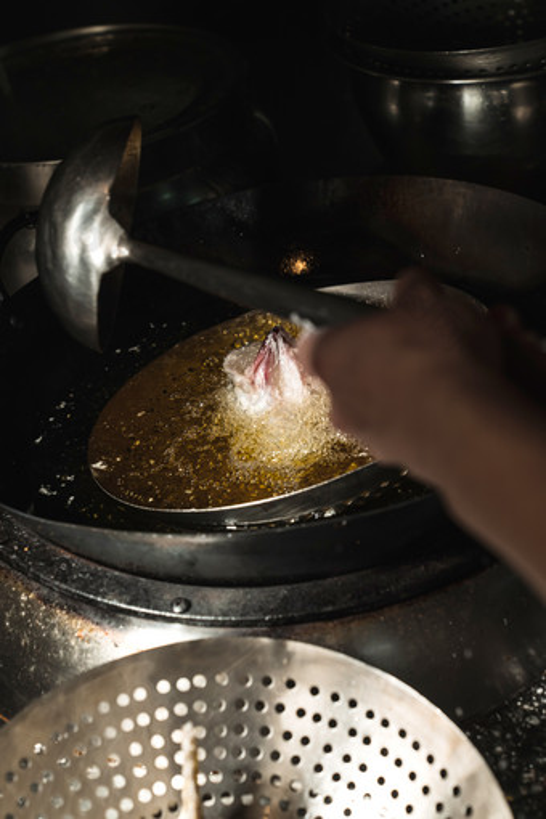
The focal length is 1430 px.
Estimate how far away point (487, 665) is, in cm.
84.6
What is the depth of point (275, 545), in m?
0.828
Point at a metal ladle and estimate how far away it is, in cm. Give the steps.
Pixel: (108, 244)
Opposite edges: (40, 206), (362, 315)
Apparent span = √((362 - 40)² + (315 - 206)²) = 340 px
True span ≈ 21.6 cm
Depth = focal length × true span / apparent span = 1430 × 21.6 / 340 = 90.8 cm
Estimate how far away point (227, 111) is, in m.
1.240
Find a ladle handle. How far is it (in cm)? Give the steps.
Pixel: (249, 288)
Opposite edges: (121, 249), (374, 310)
Apparent span = √((374 - 121)² + (310 - 249)²) = 260 px
True span ≈ 13.9 cm
Depth = focal length × true span / apparent span = 1430 × 13.9 / 260 = 76.5 cm
